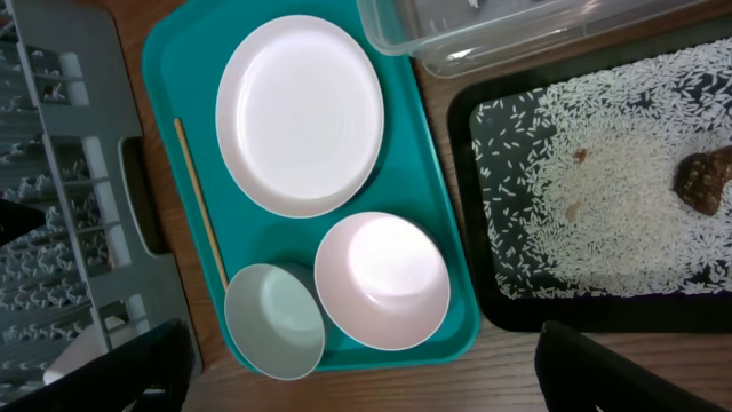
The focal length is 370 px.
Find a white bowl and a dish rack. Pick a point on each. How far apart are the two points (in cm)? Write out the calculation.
White bowl: at (382, 279), depth ≈ 35.2 cm
Dish rack: at (85, 274), depth ≈ 38.9 cm
Offset across the image ≈ 31.3 cm
Depth offset = 38.9 - 35.2 = 3.7 cm
Distance = √(offset across the image² + depth offset²) = √(31.3² + 3.7²) = 31.5 cm
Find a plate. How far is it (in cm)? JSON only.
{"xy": [299, 98], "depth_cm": 36.0}
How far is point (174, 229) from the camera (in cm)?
47.2
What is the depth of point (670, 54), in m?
0.24
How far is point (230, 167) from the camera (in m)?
0.39
